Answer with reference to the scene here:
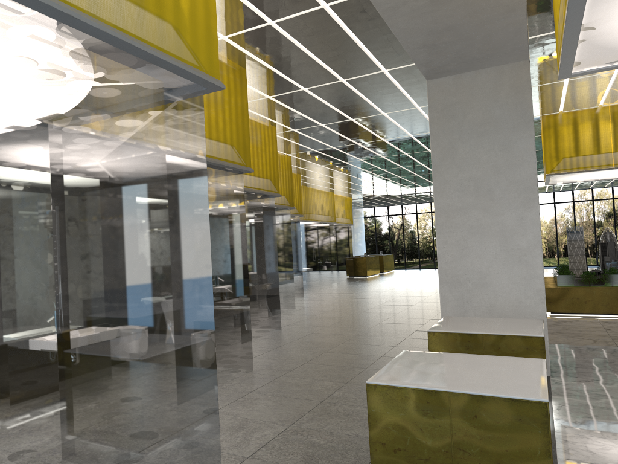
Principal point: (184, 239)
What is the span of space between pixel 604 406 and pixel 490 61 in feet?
18.5

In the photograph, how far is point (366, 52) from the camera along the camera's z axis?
9632 millimetres

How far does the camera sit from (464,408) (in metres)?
3.99

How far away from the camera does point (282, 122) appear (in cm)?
1454

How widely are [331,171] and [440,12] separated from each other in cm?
1782

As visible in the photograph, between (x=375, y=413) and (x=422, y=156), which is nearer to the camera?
(x=375, y=413)

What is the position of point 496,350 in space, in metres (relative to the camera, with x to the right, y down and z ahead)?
(3.90, 1.37, 6.43)

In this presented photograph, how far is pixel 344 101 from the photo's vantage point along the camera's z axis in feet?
41.8

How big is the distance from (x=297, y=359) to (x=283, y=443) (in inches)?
190

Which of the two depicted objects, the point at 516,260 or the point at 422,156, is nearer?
the point at 516,260

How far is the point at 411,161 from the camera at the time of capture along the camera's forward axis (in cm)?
2248

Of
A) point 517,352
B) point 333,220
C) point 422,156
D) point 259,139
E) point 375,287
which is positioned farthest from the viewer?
point 333,220

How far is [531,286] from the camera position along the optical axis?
877 centimetres

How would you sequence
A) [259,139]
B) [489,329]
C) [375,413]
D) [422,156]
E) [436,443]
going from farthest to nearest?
[422,156]
[259,139]
[489,329]
[375,413]
[436,443]

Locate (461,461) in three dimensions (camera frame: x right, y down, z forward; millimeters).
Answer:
(2154, 1726, 4009)

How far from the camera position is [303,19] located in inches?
317

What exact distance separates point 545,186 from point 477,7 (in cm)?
3663

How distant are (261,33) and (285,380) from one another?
5943 mm

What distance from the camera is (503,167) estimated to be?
9.00 m

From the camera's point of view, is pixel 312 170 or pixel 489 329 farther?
pixel 312 170

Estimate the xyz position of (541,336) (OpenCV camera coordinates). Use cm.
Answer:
(428, 115, 617)

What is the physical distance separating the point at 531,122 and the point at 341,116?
19.2 ft

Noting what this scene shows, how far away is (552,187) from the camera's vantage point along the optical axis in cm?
3692
